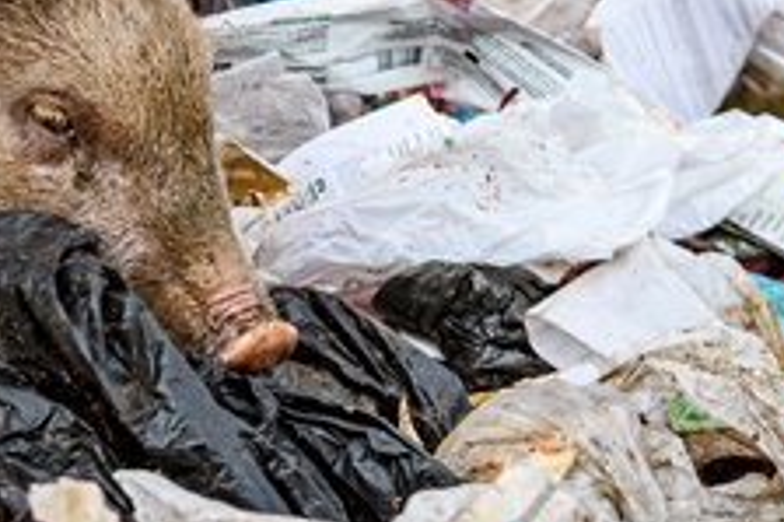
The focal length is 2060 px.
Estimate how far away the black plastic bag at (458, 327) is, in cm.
362.9
